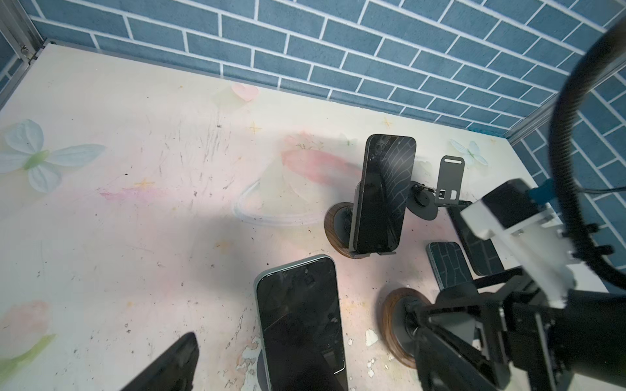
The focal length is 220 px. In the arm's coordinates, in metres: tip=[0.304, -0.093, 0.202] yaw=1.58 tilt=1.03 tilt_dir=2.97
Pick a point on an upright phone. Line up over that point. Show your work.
Upright phone: pixel (382, 196)
Spot straight below the gripper: (267, 346)
Offset right in the picture: about 0.139 m
Offset up in the picture: about 0.162 m
Picture right, in the arm's axes = (cos(yaw), sin(yaw)) = (cos(1.58), sin(1.58)) = (-0.009, 1.000)
Picture up, in the arm's axes = (-sin(yaw), cos(yaw)) = (-1.000, -0.009)
Move = offset right * picture right + offset up * picture up = 0.139 * (-0.009, 1.000) + 0.162 * (-1.000, -0.009) = (-0.163, 0.138) m
Goal = tip + move = (0.304, -0.093) + (-0.163, 0.138) = (0.141, 0.045) m
Length of the move = sqrt((-0.163)^2 + 0.138^2) = 0.214 m
Lined up already (within 0.02 m)? 0.214 >= 0.02, so no
